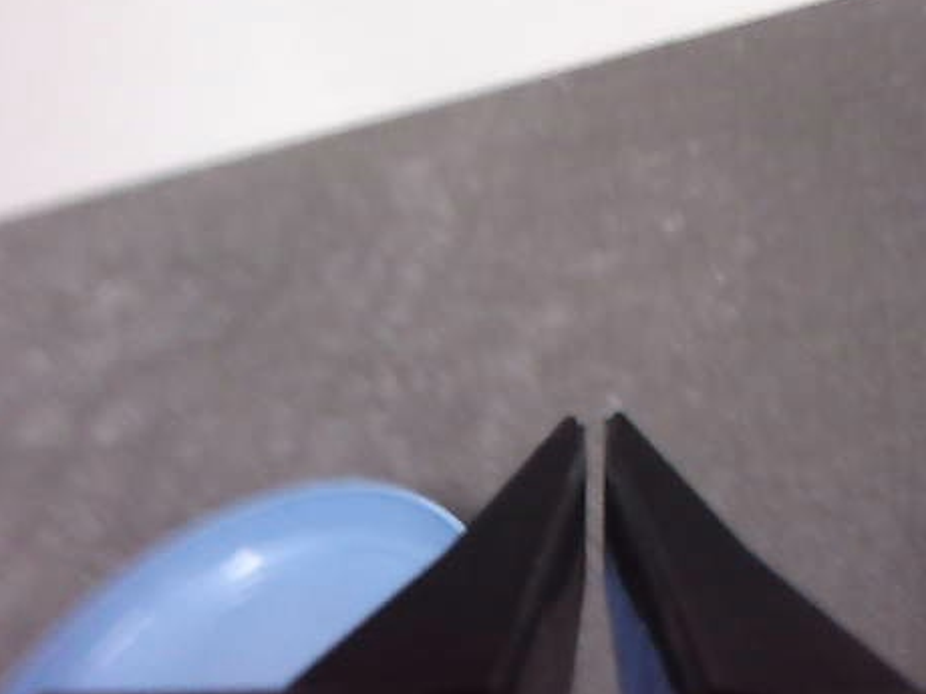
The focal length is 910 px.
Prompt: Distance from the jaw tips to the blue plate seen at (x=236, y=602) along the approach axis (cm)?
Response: Around 17.1 centimetres

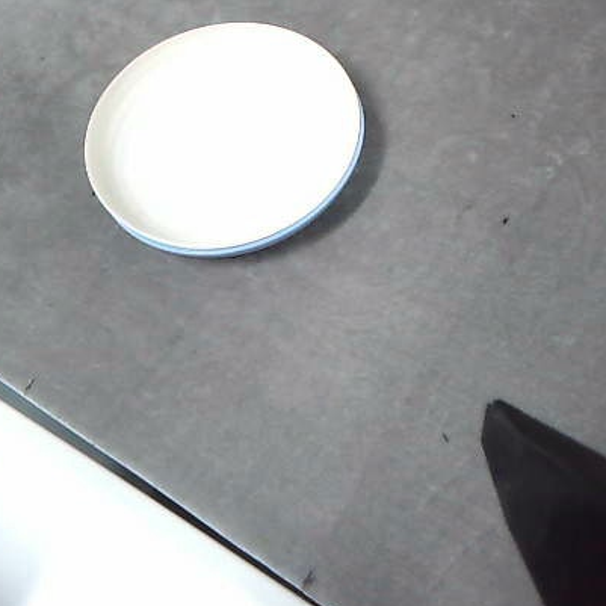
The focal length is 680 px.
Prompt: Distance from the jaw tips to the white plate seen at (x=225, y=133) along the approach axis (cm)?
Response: Around 41.4 centimetres

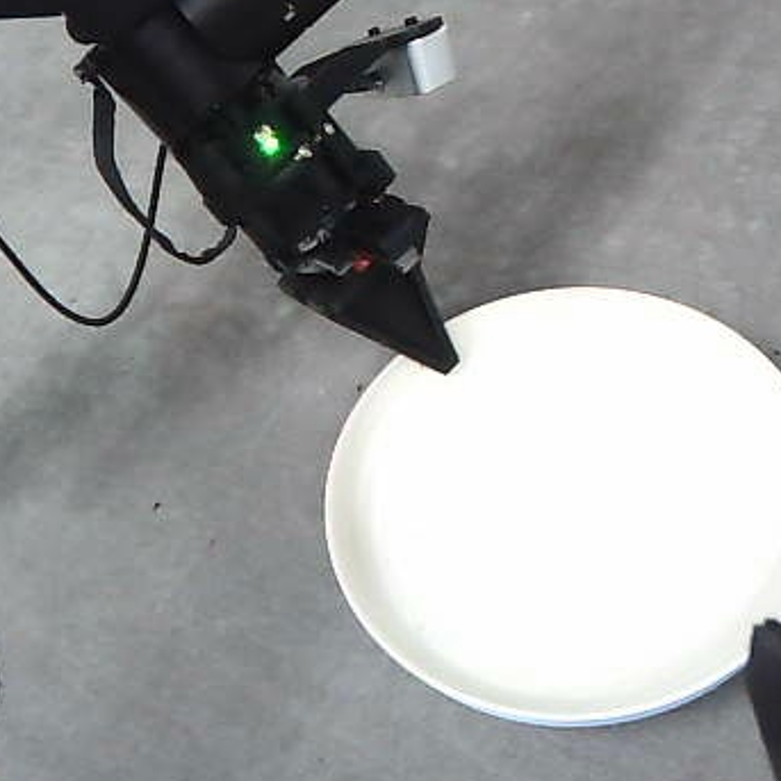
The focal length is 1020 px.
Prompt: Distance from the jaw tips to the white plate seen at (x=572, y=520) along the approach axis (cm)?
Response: Around 30.0 centimetres

